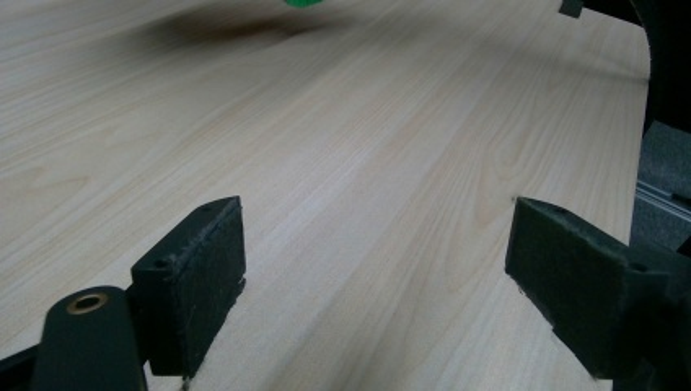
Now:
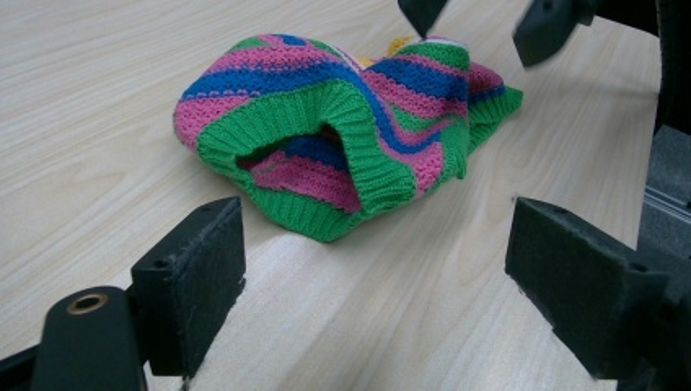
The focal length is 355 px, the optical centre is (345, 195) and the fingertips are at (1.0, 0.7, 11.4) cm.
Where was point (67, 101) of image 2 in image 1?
[27, 100]
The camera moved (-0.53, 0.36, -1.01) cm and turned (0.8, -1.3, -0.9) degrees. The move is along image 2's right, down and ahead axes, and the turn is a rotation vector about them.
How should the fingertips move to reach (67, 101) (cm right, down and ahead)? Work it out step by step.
In image 1: (27, 100)
Lens distortion: small
Corrected for the turn = (27, 100) rotated by (-0.8, 1.3, 0.9) degrees = (44, 102)
Shift in x = 44 - 67 = -23 px
Pixels from centre = 44 - 345 = -301 px
Depth = (focal length × move right - pixels from centre × move ahead) / shift = (355 × (-0.53) - (-301) × (-1.01)) / (-23) = (-188.15 - 304.01) / (-23) = -492.16 / (-23) = 21.4 cm
Right of the camera ≈ -17.0 cm
Down from the camera ≈ -5.7 cm
From the fingertips = (right, down, depth) - fingertips = (-17.0, -5.7, 21.4) - (1.0, 0.7, 11.4) = (-18.0, -6.4, 10.0) cm
Between the fingers? no
